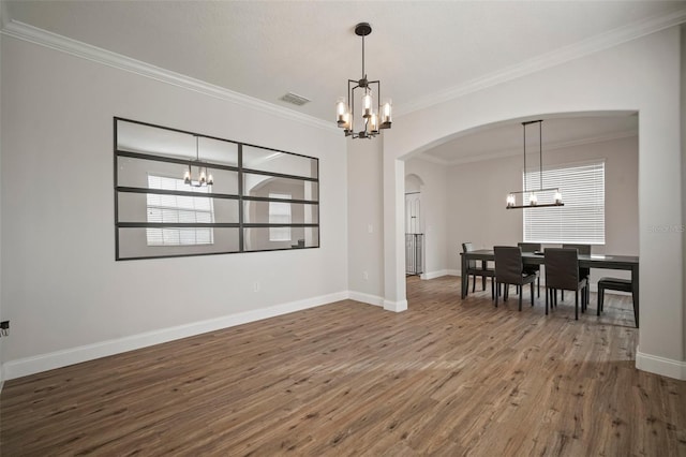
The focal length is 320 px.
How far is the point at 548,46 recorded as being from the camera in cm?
315

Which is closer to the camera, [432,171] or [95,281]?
[95,281]

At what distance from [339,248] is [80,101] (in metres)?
3.84

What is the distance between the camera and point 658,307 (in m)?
2.76

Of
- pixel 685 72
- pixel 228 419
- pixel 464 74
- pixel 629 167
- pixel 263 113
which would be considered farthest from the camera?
pixel 629 167

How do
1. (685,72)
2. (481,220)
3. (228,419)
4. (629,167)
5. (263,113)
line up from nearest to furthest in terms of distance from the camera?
(228,419) < (685,72) < (263,113) < (629,167) < (481,220)

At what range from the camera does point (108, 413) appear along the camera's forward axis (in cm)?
221

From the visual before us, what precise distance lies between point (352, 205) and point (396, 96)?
1987 millimetres

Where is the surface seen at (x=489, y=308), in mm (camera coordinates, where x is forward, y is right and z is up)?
(4941, 2294, -1252)

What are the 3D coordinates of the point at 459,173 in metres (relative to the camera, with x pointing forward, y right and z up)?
(8.45, 3.12, 1.48)

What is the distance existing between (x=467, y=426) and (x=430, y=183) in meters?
6.73

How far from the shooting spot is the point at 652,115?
278 centimetres

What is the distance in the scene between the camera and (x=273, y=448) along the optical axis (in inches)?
72.2

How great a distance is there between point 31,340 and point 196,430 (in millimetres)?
2035

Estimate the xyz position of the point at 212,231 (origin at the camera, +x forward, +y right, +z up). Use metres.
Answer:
(3.96, -1.64, -0.03)

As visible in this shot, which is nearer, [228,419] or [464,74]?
[228,419]

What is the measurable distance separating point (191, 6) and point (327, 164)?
3051 mm

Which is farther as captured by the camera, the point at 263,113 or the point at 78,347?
the point at 263,113

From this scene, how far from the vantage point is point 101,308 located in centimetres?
316

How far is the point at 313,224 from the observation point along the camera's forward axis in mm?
5129

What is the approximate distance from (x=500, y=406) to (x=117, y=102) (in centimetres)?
446

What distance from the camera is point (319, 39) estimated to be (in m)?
3.00

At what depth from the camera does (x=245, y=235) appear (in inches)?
169
